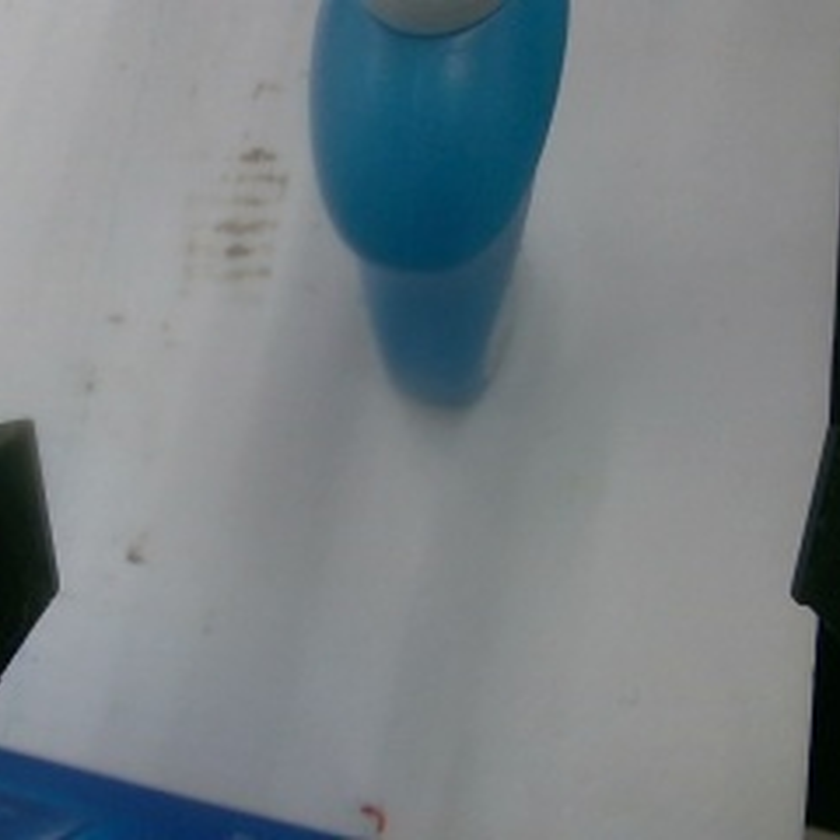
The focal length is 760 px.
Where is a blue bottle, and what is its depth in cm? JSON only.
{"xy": [435, 75], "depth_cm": 14.1}
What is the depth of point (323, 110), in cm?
15.6
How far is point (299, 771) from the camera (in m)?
0.284
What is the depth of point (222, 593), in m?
0.302
